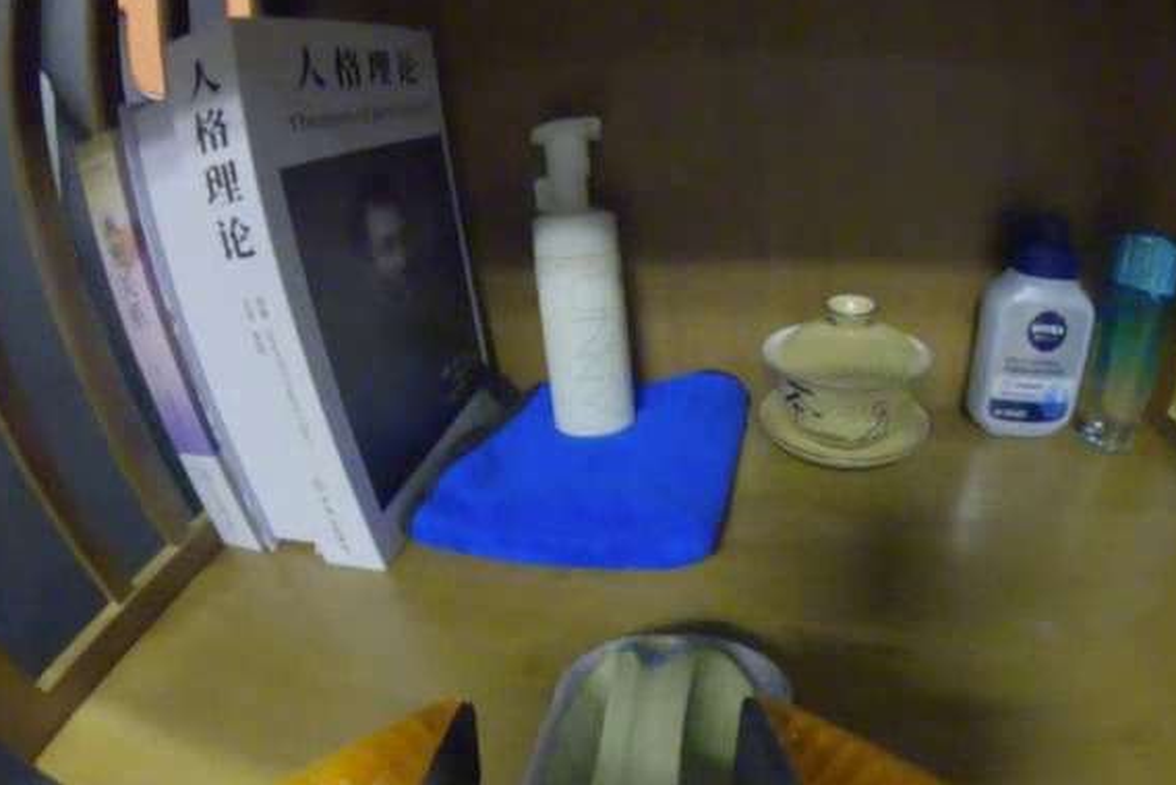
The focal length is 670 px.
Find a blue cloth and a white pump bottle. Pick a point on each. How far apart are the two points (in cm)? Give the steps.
Blue cloth: pixel (580, 504), depth ≈ 26.4 cm
White pump bottle: pixel (572, 228), depth ≈ 28.5 cm
Gap in the image plane ≈ 13.8 cm
Depth gap = 28.5 - 26.4 = 2.1 cm
Total distance = √(gap in the image plane² + depth gap²) = √(13.8² + 2.1²) = 14.0 cm
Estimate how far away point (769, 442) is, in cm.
32.1
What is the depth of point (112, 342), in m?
0.227
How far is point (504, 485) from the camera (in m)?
0.279
